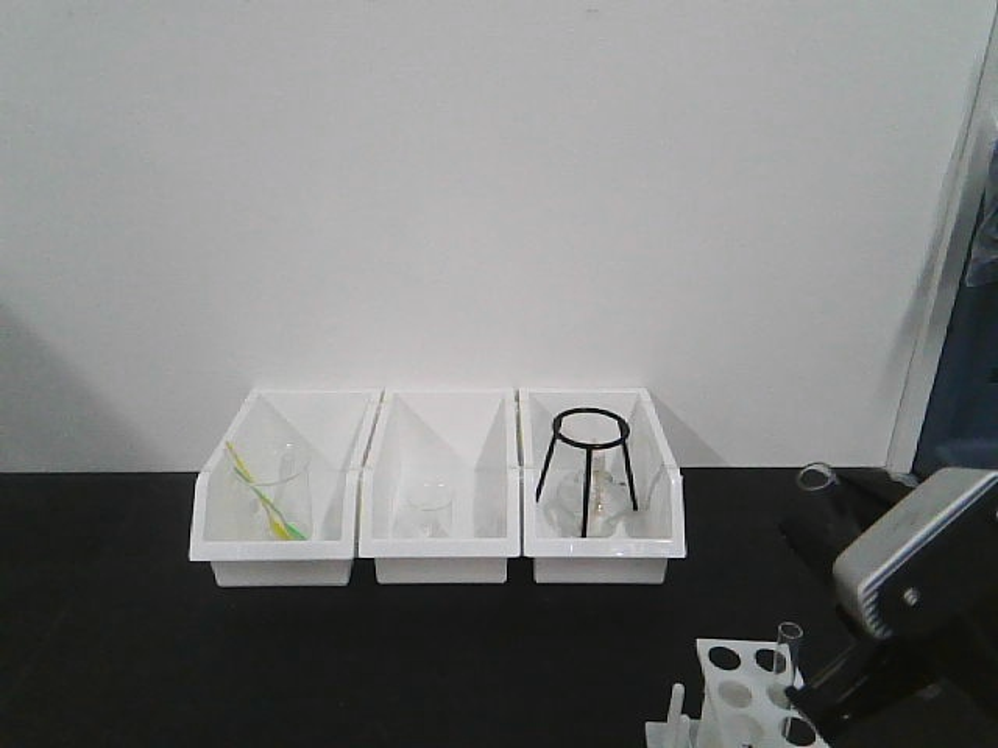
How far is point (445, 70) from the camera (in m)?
0.77
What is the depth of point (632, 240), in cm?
84.2
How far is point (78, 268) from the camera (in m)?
0.85
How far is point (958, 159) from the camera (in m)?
0.81
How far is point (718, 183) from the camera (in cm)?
82.4
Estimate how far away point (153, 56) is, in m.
0.76
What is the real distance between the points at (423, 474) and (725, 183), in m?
0.48
